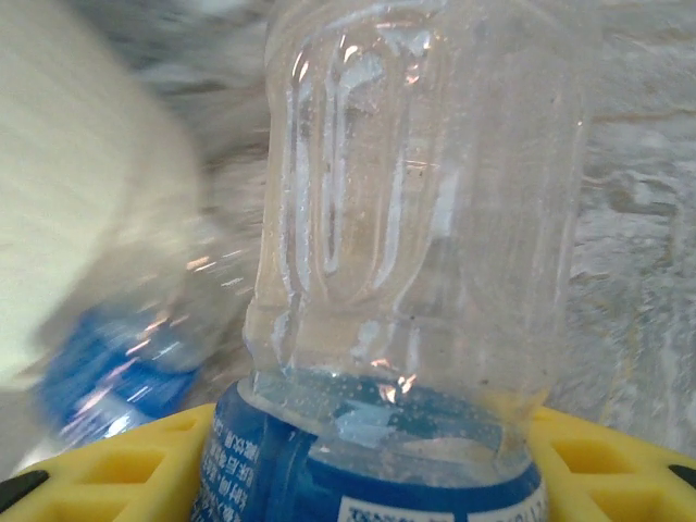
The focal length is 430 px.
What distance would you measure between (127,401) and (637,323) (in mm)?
223

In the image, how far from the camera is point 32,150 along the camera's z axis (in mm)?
176

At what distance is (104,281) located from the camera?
22.2cm

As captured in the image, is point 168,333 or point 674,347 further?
point 168,333

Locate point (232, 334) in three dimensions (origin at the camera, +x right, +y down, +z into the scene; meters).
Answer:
(-0.067, 0.042, 0.242)

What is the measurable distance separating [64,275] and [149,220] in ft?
0.17

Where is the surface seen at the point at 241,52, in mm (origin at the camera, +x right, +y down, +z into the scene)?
(-84, -163, 329)

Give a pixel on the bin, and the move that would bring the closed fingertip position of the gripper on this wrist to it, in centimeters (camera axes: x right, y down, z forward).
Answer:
(65,184), offset (-13.0, -7.0, 9.7)

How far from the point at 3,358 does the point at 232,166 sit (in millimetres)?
166

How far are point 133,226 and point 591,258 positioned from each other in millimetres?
227

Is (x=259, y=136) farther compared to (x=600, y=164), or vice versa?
(x=259, y=136)

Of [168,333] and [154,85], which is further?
[154,85]

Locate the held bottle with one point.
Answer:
(412, 218)

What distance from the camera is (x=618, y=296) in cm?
17.8

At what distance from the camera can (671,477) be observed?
5.9 centimetres

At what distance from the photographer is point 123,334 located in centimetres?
19.6

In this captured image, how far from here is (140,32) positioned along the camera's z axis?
1.216ft

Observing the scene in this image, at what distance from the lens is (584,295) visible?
183 mm

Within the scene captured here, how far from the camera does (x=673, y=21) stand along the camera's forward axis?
0.691ft
